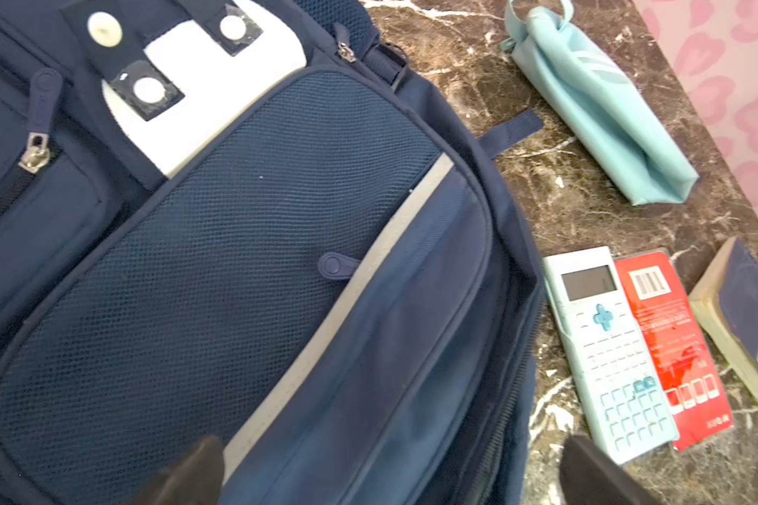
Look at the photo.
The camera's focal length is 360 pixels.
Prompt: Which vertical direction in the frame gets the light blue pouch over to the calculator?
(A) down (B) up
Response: A

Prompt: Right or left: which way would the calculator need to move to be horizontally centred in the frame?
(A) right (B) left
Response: B

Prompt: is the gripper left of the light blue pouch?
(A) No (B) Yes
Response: B

